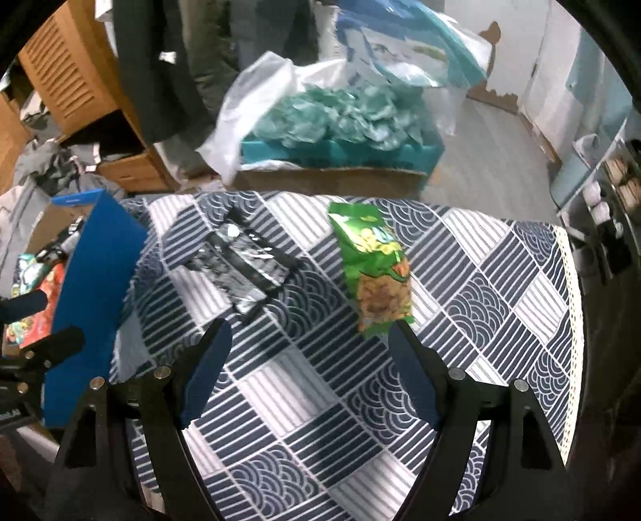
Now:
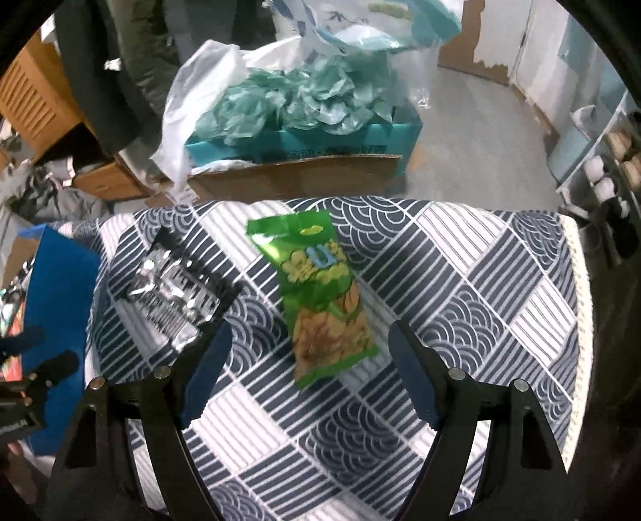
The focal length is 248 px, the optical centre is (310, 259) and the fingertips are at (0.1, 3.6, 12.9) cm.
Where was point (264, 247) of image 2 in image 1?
[339, 224]
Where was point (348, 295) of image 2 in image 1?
[402, 264]
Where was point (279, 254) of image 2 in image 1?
[351, 230]
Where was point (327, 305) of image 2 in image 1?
[387, 271]
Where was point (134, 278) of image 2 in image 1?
[197, 248]
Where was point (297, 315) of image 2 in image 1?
[358, 281]
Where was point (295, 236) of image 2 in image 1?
[359, 220]
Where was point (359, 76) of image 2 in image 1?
[400, 103]
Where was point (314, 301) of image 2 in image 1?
[376, 267]
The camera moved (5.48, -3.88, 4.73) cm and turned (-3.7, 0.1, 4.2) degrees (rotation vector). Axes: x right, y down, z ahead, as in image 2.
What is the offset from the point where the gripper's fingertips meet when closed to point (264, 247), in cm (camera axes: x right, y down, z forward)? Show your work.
Match in image 1: (339, 224)
Lens distortion: small
With the camera's turn undone = (339, 224) rotated by (3.7, -0.1, -4.2) degrees = (336, 205)
Parallax in x = 336 - 264 = 72 px
Pixels from centre = 336 - 310 = 26 px
Depth = (focal length × move right - pixels from centre × move ahead) / parallax = (248 × 5.48 - 26 × 4.73) / 72 = (1359.04 - 122.98) / 72 = 1236.06 / 72 = 17.2 cm
Right of the camera = (x - centre x) × depth / focal length = (264 - 310) × 17.2 / 248 = -3.2 cm
Down from the camera = (y - centre y) × depth / focal length = (247 - 259) × 17.2 / 248 = -0.8 cm
Offset = (right, down, depth) - fingertips = (-3.2, -0.8, 17.2) - (0.1, 3.6, 12.9) = (-3.3, -4.4, 4.3) cm
Would the fingertips close on that exact spot? no
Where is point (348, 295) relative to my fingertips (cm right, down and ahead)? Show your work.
Match in image 1: (402, 264)
Lens distortion: small
With the camera's turn undone = (402, 264) rotated by (3.7, -0.1, -4.2) degrees = (401, 241)
Parallax in y = 241 - 295 = -54 px
Pixels from centre = 241 - 259 = -18 px
Depth = (focal length × move down - pixels from centre × move ahead) / parallax = (248 × (-3.88) - (-18) × 4.73) / (-54) = (-962.24 - (-85.14)) / (-54) = -877.1 / (-54) = 16.2 cm
Right of the camera = (x - centre x) × depth / focal length = (348 - 310) × 16.2 / 248 = 2.5 cm
Down from the camera = (y - centre y) × depth / focal length = (295 - 259) × 16.2 / 248 = 2.4 cm
Offset = (right, down, depth) - fingertips = (2.5, 2.4, 16.2) - (0.1, 3.6, 12.9) = (2.4, -1.2, 3.3) cm
Would the fingertips close on that exact spot? no
